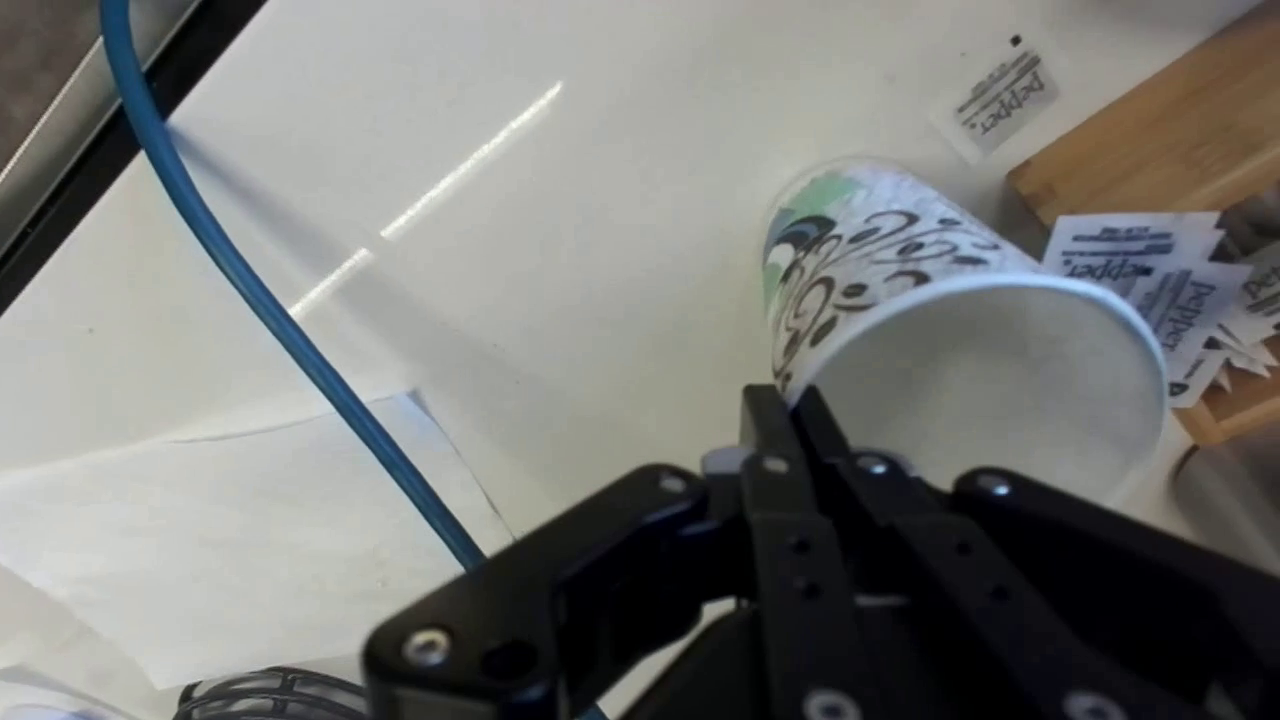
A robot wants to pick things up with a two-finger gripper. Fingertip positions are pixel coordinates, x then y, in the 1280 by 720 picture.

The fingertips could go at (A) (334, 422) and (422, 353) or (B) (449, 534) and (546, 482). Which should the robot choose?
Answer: A

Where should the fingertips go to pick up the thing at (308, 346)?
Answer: [[226, 294], [375, 282]]

